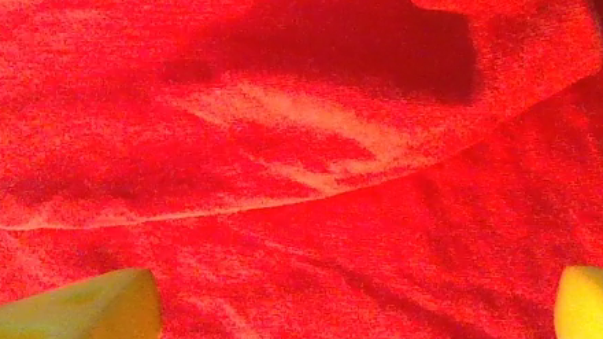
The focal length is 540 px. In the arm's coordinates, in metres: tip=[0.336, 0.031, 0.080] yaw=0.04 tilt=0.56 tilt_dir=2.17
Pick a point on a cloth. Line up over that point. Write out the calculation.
Cloth: pixel (320, 37)
Going straight down, the gripper lands at: (428, 215)
Error right in the image ≈ -0.027 m
Error up in the image ≈ 0.051 m
Image right, in the arm's axes = (cos(yaw), sin(yaw)) = (cos(0.04), sin(0.04)) = (0.999, 0.040)
Image up, in the arm's axes = (-sin(yaw), cos(yaw)) = (-0.040, 0.999)
Move = error right × image right + error up × image up = -0.027 × (0.999, 0.040) + 0.051 × (-0.040, 0.999) = (-0.029, 0.050) m
New position = tip + move = (0.336, 0.031) + (-0.029, 0.050) = (0.307, 0.081) m
Length of the move = √((-0.029)² + 0.050²) = 0.058 m
Lined up to begin with (within 0.02 m)? 0.058 ≥ 0.02, so no
